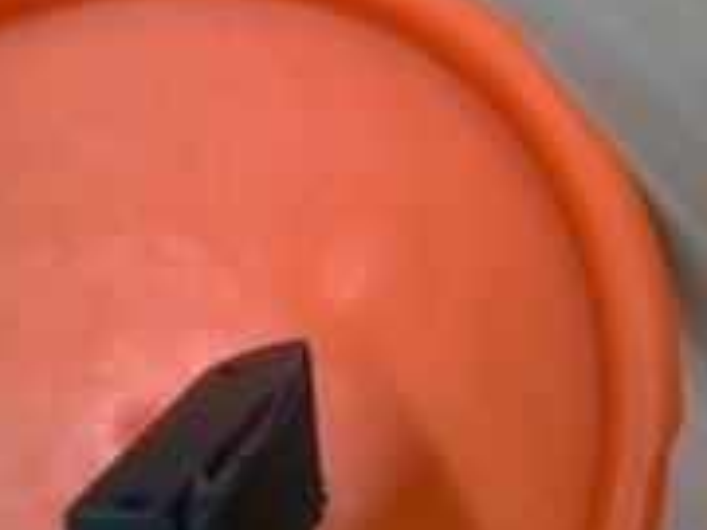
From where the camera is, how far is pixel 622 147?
0.422 feet

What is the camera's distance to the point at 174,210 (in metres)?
0.126

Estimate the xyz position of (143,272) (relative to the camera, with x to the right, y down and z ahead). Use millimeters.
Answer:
(-27, 1, 121)

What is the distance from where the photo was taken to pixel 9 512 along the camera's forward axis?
10.8 centimetres

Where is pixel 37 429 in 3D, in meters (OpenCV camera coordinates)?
(-0.037, 0.020, 0.112)

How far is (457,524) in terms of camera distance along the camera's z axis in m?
0.093

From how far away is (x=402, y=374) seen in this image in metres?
0.101

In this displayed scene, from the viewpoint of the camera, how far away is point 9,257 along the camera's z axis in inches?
5.07

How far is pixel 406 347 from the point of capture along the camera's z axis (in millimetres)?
103

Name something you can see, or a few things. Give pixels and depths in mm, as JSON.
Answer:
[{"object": "round orange plastic plate", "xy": [159, 351], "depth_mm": 113}]

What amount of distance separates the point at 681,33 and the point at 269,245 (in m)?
0.074

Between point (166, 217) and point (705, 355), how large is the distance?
3.01 inches

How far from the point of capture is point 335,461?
100 mm
